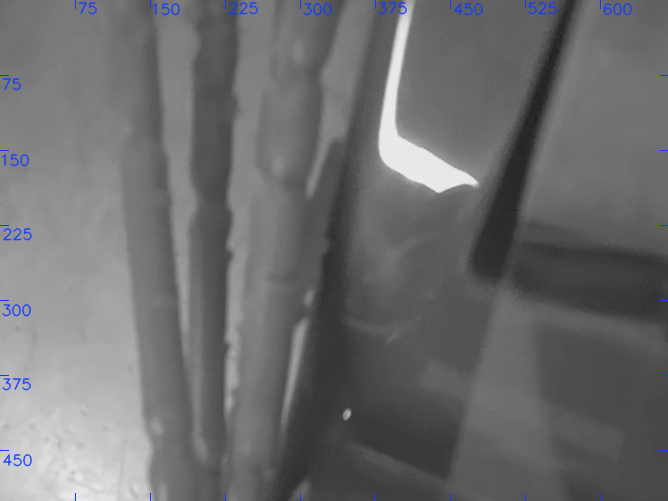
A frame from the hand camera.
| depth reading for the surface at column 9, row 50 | 4.5 in |
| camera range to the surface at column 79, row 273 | 4.3 in |
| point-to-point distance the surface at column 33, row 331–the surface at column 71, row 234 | 0.7 in |
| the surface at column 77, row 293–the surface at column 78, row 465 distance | 1.2 in |
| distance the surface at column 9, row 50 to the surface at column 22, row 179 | 0.8 in |
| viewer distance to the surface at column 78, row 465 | 4.3 in |
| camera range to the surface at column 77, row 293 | 4.3 in |
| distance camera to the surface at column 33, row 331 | 4.4 in |
